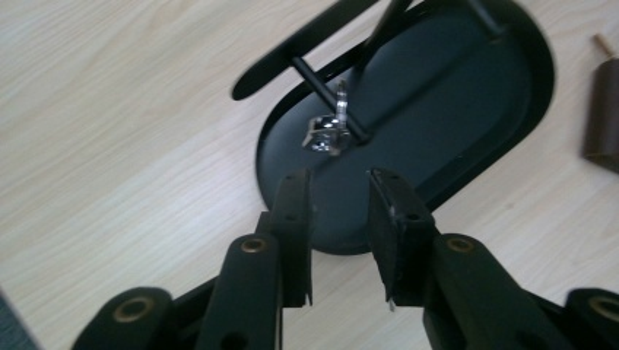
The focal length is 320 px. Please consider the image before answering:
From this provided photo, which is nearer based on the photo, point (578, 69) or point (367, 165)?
point (367, 165)

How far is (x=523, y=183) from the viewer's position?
11.96 inches

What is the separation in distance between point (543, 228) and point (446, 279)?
31.0cm

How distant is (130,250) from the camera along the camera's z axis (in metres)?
0.275

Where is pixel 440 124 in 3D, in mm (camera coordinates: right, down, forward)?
(124, -48, 301)

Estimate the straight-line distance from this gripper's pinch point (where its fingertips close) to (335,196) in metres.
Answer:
0.177

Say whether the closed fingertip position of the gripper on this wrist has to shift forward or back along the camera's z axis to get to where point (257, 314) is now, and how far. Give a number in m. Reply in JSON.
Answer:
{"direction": "back", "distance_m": 0.061}

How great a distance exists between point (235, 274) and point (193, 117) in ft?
0.833

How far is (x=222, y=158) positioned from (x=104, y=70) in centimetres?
13.4

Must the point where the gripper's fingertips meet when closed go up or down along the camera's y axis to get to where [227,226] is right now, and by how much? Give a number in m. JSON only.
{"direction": "down", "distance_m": 0.038}

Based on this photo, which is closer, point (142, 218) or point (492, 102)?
point (142, 218)

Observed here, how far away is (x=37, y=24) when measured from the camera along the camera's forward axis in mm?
284

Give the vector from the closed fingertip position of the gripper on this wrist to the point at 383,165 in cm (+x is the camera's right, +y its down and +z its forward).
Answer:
(5.9, -1.7, 18.1)

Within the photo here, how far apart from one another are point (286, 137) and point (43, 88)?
22.2cm

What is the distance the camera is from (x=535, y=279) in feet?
0.973

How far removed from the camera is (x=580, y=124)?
12.31 inches

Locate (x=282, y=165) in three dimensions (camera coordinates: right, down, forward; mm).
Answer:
(-25, -9, 287)

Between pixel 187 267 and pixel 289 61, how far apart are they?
227 millimetres

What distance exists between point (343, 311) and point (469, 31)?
294mm

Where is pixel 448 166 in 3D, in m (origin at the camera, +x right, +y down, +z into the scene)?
(0.131, -0.008, 0.299)

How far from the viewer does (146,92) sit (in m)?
0.286

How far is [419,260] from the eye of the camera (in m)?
0.077

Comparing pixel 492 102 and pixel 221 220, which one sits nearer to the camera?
pixel 221 220

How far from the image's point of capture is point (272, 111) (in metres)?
0.265

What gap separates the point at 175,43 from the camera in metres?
0.292
